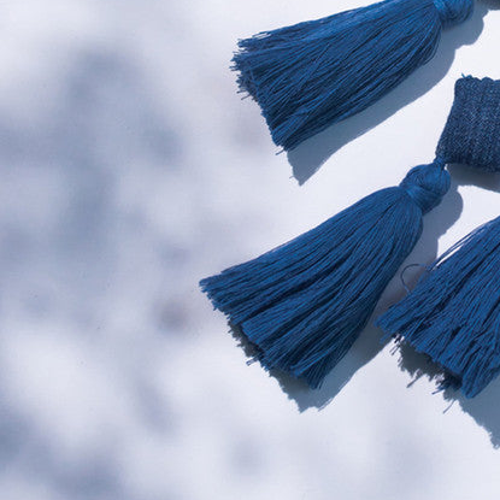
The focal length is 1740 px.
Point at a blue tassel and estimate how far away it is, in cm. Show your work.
Pixel: (327, 278)
Edges: (250, 341), (447, 175)
Apparent span = sqrt((447 - 250)^2 + (341 - 175)^2) = 258 px
Physical span ≈ 6.2 cm
Depth = focal length * physical span / apparent span = 1740 * 6.2 / 258 = 41.8 cm
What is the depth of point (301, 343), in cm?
41.6
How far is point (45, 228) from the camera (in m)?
0.43
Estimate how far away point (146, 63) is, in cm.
44.6
